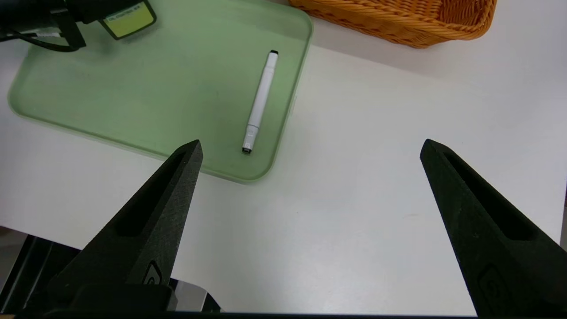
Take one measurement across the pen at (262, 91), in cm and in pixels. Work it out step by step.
Real span ≈ 15.4 cm
Opposite edges: (245, 153), (275, 50)
Span in pixels = √((275 - 245)² + (153 - 50)²) = 107 px
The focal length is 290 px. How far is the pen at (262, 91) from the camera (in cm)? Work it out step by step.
Depth = focal length × real span / span in pixels = 290 × 15.4 / 107 = 41.7 cm
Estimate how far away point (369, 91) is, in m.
0.420
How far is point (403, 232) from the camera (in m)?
0.383
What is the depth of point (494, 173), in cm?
40.1
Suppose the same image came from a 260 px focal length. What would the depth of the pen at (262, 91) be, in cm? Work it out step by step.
Depth = focal length × real span / span in pixels = 260 × 15.4 / 107 = 37.4 cm
